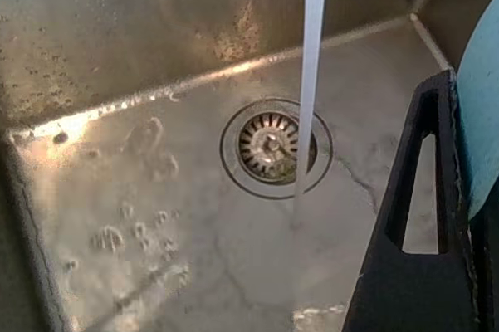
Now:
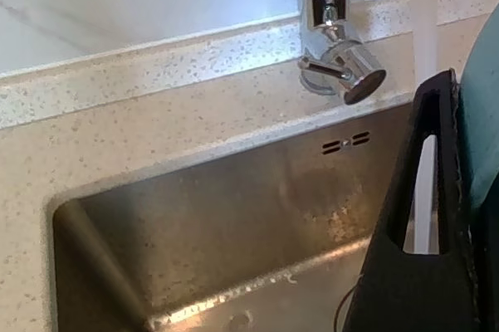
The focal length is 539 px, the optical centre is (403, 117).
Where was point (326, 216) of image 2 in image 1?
[212, 32]
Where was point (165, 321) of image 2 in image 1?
[27, 135]
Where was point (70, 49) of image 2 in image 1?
out of view
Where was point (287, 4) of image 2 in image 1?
out of view
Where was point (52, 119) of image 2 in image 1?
out of view
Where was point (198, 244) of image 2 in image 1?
[58, 53]
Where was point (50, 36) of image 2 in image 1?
out of view
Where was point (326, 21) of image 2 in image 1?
out of view
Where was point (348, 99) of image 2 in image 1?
out of view
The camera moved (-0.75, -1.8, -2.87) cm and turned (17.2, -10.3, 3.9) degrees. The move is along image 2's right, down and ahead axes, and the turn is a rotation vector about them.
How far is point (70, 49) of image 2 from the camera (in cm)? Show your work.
In image 1: out of view, so can't triangulate
Estimated depth: about 46.8 cm
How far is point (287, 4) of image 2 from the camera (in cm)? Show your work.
In image 1: out of view, so can't triangulate
Estimated depth: about 54.4 cm
